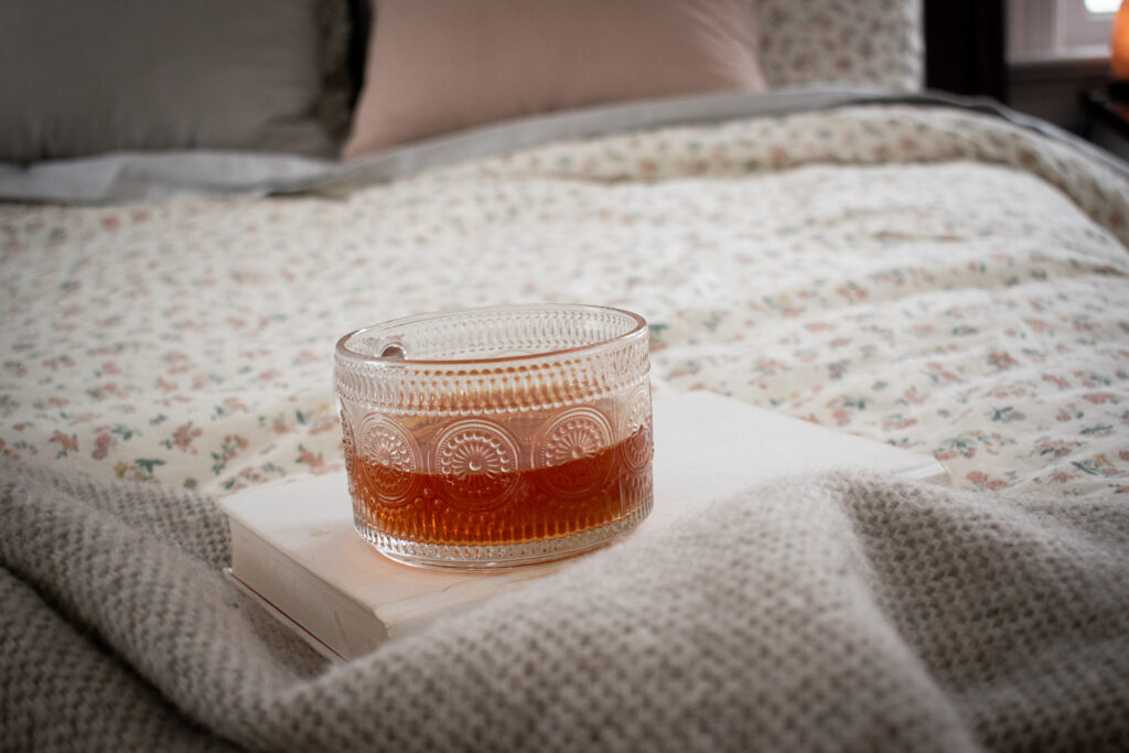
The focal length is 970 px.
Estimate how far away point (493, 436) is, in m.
0.466
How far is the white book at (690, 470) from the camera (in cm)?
52.3
